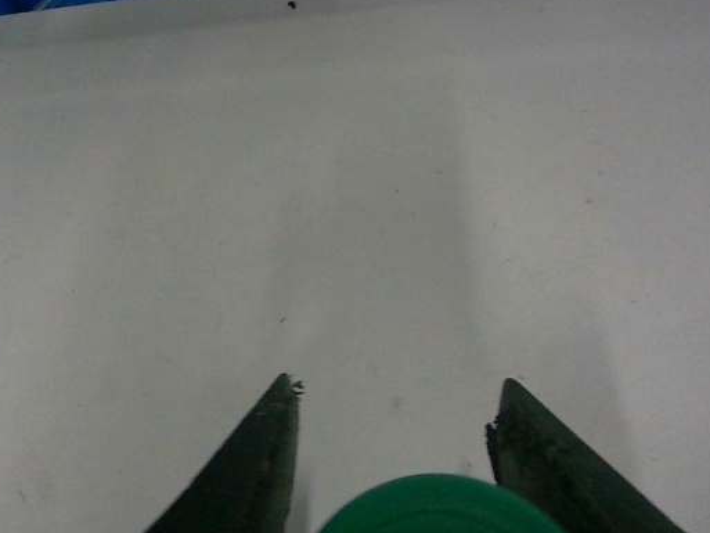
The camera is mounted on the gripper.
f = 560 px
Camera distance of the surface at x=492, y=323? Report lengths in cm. ~16.0 centimetres
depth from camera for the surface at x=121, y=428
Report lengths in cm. ~15.8 centimetres
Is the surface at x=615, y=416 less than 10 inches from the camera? yes
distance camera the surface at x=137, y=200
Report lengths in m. ~0.208 metres
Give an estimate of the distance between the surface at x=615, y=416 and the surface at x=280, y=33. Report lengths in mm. ~208 millimetres
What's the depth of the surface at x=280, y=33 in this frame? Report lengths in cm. ~25.3 centimetres
